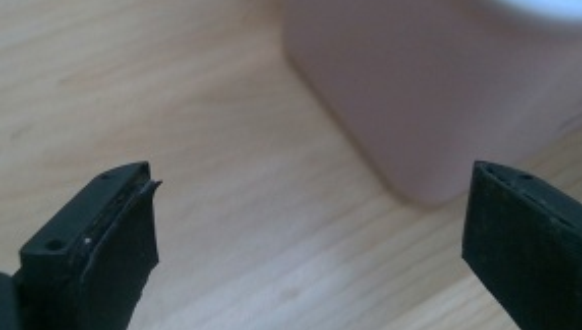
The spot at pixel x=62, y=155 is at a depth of 0.237 m.
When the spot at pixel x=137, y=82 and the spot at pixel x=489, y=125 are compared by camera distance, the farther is the spot at pixel x=137, y=82.
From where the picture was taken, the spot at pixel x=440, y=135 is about 0.186 m away.
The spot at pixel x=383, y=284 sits 0.213 m from the camera.
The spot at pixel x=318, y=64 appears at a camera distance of 0.244 m.
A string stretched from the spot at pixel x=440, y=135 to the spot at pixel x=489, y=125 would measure 0.020 m.
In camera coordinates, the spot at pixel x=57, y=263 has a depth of 0.063 m.
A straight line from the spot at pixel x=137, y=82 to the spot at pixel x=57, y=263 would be 0.222 m long.
